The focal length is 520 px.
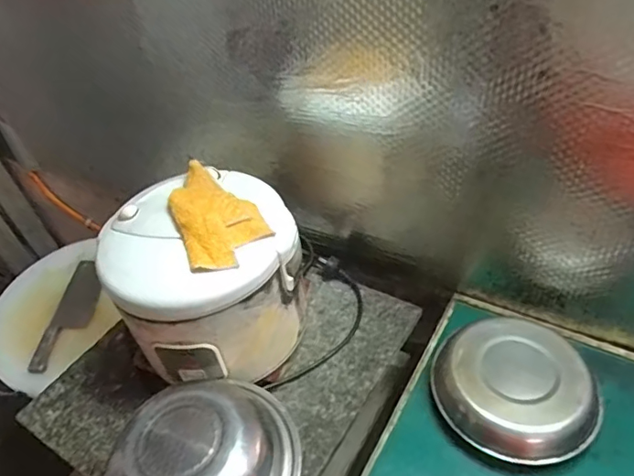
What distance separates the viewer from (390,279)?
0.939m

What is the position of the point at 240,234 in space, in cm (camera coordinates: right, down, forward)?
(-9.5, -0.4, 64.3)

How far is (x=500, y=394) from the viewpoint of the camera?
65.0cm

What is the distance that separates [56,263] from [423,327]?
767 millimetres

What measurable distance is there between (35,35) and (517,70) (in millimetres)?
1136

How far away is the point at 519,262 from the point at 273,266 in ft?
1.208

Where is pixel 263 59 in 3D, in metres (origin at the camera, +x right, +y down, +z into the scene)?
(-0.082, -0.269, 0.787)

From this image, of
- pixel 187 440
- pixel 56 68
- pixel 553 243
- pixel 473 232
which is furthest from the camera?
pixel 56 68

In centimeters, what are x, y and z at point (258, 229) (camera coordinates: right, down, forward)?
(-7.4, -1.1, 65.8)

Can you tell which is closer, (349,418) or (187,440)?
(187,440)

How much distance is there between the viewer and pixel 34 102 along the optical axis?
1.298 m

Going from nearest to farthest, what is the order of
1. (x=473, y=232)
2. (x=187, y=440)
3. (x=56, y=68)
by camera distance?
(x=187, y=440), (x=473, y=232), (x=56, y=68)

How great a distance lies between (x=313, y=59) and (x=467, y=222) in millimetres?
368

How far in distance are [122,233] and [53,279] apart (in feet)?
1.598

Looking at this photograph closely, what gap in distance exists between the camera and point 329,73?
2.383 ft

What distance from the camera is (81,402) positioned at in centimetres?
78.9

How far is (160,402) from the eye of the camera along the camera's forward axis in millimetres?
610

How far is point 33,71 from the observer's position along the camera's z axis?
49.37 inches

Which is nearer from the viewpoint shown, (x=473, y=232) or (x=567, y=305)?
(x=567, y=305)

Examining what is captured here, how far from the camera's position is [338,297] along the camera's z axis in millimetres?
880

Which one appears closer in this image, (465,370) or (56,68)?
(465,370)

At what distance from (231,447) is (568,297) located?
0.517 metres

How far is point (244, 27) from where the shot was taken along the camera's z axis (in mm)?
769
